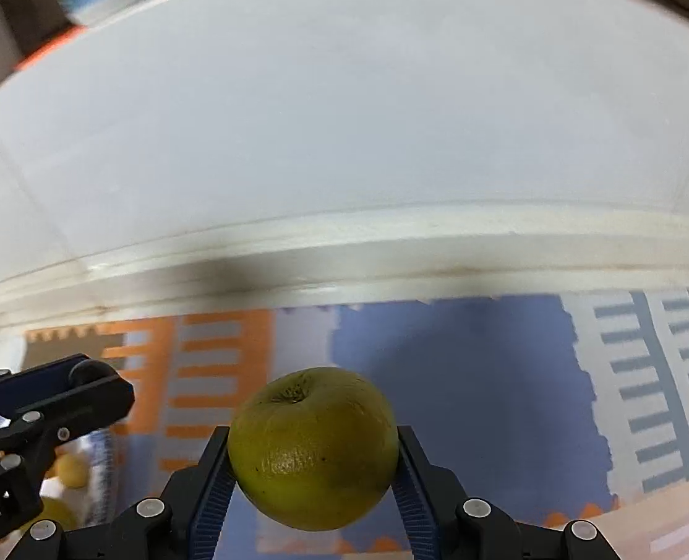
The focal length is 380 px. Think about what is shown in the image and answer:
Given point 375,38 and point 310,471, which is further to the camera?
point 375,38

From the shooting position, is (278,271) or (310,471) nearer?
(310,471)

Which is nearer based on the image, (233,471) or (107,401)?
(233,471)

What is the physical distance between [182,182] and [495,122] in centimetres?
22.2

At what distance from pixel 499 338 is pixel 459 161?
130 millimetres

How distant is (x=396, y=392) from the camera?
9.70 inches

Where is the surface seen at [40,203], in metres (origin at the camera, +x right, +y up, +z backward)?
(-0.254, 0.076, -0.245)

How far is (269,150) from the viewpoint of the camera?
0.798 feet

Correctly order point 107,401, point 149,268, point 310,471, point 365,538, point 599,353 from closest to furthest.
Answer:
point 310,471 → point 107,401 → point 365,538 → point 599,353 → point 149,268

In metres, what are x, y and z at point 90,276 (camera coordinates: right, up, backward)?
(-0.239, 0.010, -0.305)

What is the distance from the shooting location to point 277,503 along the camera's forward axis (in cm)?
8.7

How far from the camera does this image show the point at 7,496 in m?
0.068

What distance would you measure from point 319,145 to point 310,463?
0.677 feet

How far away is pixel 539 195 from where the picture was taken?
0.271 metres

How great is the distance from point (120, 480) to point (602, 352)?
379 millimetres

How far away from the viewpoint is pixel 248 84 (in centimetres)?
20.6

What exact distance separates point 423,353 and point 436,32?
212mm

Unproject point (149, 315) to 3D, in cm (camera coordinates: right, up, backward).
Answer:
(-17.6, -2.8, -31.2)

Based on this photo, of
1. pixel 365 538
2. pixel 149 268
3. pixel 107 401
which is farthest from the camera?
pixel 149 268

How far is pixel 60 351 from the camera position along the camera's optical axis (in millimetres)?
295

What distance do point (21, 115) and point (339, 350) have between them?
0.994 ft

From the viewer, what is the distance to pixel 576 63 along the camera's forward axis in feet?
0.612

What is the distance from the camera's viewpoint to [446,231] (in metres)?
0.284
